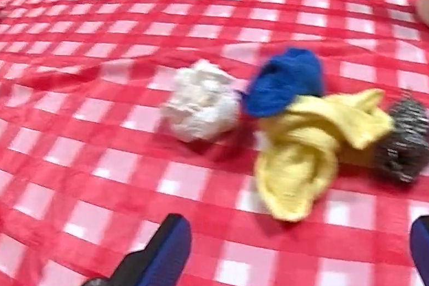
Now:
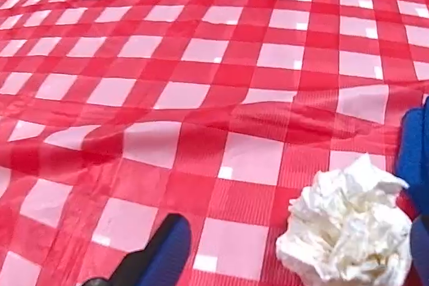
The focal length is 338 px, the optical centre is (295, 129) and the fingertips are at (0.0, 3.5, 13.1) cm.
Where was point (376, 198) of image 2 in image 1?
[206, 77]
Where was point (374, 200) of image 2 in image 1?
[204, 78]
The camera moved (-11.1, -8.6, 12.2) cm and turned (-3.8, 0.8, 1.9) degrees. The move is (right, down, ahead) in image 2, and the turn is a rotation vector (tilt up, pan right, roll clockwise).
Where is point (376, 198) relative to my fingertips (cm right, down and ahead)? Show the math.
In image 1: (206, 77)
Lens distortion: small
Corrected for the turn = (206, 77) rotated by (3.8, -0.8, -1.9) degrees = (198, 57)
Disparity in x = 198 - 376 = -178 px
Pixels from centre = 198 - 295 = -97 px
Depth = (focal length * move right - pixels from centre * move ahead) / disparity = (338 * (-11.1) - (-97) * 12.2) / (-178) = (-3751.8 - (-1183.4)) / (-178) = -2568.4 / (-178) = 14.4 cm
Right of the camera: about 3.6 cm
Down from the camera: about 3.0 cm
Offset = (right, down, depth) - fingertips = (3.6, 3.0, 14.4) - (0.0, 3.5, 13.1) = (3.6, -0.5, 1.3) cm
Is that point where the fingertips would close? maybe
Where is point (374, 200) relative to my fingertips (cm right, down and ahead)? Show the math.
In image 1: (204, 78)
Lens distortion: small
Corrected for the turn = (204, 78) rotated by (3.8, -0.8, -1.9) degrees = (196, 58)
Disparity in x = 196 - 374 = -178 px
Pixels from centre = 196 - 295 = -99 px
Depth = (focal length * move right - pixels from centre * move ahead) / disparity = (338 * (-11.1) - (-99) * 12.2) / (-178) = (-3751.8 - (-1207.8)) / (-178) = -2544 / (-178) = 14.3 cm
Right of the camera = (x - centre x) * depth / focal length = (374 - 295) * 14.3 / 338 = 3.3 cm
Down from the camera = (y - centre y) * depth / focal length = (200 - 129) * 14.3 / 338 = 3.0 cm
Offset = (right, down, depth) - fingertips = (3.3, 3.0, 14.3) - (0.0, 3.5, 13.1) = (3.3, -0.5, 1.2) cm
Is that point where the fingertips would close? maybe
